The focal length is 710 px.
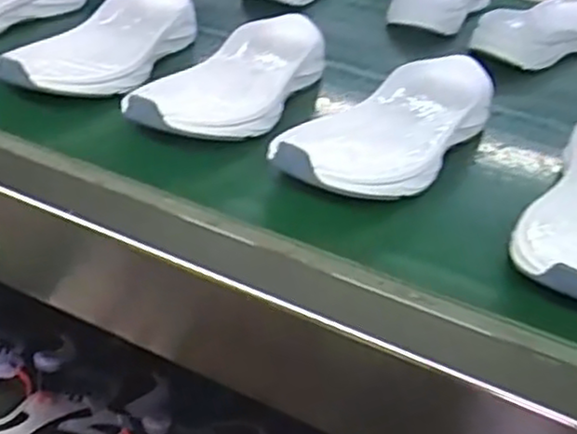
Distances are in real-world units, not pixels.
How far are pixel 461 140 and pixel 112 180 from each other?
250 millimetres

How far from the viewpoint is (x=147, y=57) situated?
1.919 feet

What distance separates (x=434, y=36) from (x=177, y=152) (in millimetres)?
338

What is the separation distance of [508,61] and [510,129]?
127mm

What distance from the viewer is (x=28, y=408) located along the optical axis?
2.330ft

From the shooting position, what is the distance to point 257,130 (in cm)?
50.4

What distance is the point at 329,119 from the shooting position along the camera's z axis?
0.503 m

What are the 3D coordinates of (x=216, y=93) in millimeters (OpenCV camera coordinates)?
(-54, -92, 538)

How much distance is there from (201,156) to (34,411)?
369mm

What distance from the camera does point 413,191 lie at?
0.455 m

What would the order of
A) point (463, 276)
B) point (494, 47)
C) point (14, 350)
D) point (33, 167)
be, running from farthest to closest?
point (14, 350), point (494, 47), point (33, 167), point (463, 276)

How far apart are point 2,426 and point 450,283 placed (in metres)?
0.511

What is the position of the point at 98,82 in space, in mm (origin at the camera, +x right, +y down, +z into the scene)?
(-139, -98, 529)

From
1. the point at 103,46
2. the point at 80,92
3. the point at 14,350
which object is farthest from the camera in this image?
the point at 14,350

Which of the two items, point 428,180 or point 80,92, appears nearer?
point 428,180

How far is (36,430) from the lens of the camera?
28.37 inches

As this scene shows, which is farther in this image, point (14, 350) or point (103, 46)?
point (14, 350)

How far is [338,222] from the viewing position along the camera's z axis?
454mm

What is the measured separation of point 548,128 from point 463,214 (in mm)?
169

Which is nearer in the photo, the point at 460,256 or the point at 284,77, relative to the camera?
the point at 460,256

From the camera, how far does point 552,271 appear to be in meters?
0.362

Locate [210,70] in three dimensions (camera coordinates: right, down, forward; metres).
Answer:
(-0.060, -0.113, 0.557)

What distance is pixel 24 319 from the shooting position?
0.892 meters
